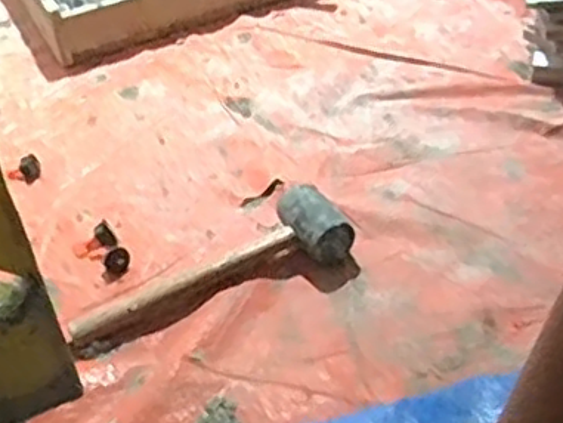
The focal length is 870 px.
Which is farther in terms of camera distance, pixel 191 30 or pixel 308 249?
pixel 191 30

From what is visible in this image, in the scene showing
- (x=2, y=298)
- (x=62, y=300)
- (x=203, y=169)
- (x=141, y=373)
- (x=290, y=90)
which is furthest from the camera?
(x=290, y=90)

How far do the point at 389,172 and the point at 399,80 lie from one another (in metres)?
0.265

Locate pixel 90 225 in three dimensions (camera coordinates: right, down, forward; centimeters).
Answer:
(-25.0, 1.8, 115.0)

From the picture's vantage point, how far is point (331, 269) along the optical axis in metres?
1.033

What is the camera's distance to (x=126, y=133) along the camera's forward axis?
4.354ft

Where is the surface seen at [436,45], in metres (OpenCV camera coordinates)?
(0.264, -0.283, 1.485)

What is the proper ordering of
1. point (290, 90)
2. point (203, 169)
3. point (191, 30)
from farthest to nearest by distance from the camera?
1. point (191, 30)
2. point (290, 90)
3. point (203, 169)

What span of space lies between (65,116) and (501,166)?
2.219 feet

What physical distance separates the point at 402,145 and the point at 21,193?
54.3 centimetres

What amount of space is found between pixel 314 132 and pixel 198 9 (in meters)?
0.435

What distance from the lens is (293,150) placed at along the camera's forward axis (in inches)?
49.08

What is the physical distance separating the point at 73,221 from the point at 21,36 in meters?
0.606

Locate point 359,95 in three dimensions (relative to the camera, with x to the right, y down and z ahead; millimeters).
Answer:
(123, -182, 1369)

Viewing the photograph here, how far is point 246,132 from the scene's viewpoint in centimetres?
129.8

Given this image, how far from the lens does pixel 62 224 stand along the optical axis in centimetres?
115.4

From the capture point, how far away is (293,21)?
1.578 m

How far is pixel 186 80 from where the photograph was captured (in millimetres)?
1443

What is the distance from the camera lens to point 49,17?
1.472 meters

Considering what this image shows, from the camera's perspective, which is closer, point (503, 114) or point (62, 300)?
point (62, 300)

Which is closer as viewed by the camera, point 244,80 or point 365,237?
point 365,237

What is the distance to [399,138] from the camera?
126.9 centimetres

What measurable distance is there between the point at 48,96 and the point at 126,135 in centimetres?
20.0
